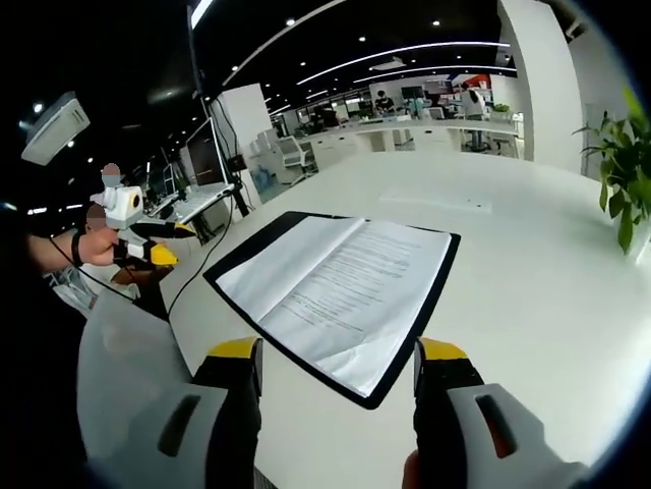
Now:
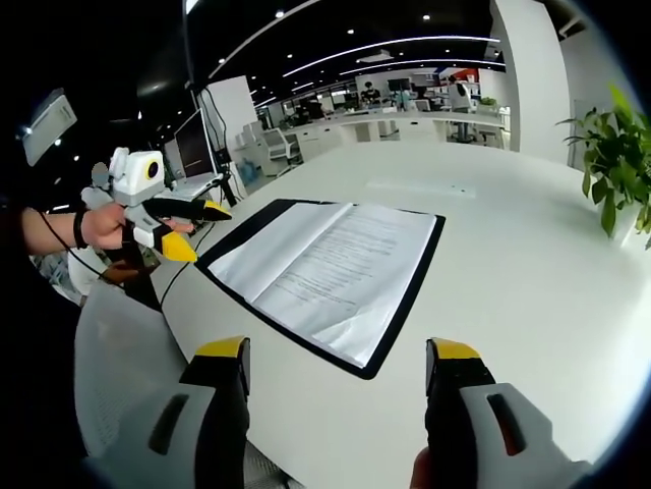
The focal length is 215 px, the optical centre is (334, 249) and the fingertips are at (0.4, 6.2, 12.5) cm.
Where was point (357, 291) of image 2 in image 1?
[365, 317]
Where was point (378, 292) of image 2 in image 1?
[387, 319]
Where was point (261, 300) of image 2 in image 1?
[267, 319]
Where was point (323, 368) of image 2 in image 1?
[328, 395]
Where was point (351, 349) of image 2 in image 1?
[355, 380]
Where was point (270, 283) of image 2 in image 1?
[276, 303]
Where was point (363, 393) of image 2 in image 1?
[366, 422]
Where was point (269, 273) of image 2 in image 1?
[276, 292]
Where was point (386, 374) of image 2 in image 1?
[389, 404]
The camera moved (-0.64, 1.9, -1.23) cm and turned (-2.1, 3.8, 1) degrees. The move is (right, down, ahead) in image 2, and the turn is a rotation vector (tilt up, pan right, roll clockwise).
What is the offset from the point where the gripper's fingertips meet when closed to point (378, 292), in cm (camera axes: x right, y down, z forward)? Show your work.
Match in image 1: (387, 319)
Lens distortion: too large to triangulate
Depth ≈ 25.9 cm
Right of the camera ≈ 5.5 cm
Down from the camera ≈ 5.4 cm
From the fingertips = (right, down, depth) − fingertips = (5.5, 5.4, 25.9) − (0.4, 6.2, 12.5) = (5.1, -0.8, 13.4) cm
If I closed now, would that point be between the fingertips? no
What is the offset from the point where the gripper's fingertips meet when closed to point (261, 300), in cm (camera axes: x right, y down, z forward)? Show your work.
Match in image 1: (267, 319)
Lens distortion: too large to triangulate
Depth ≈ 29.4 cm
Right of the camera ≈ -10.5 cm
Down from the camera ≈ 7.4 cm
From the fingertips = (right, down, depth) − fingertips = (-10.5, 7.4, 29.4) − (0.4, 6.2, 12.5) = (-10.9, 1.2, 16.9) cm
If I closed now, would that point be between the fingertips? no
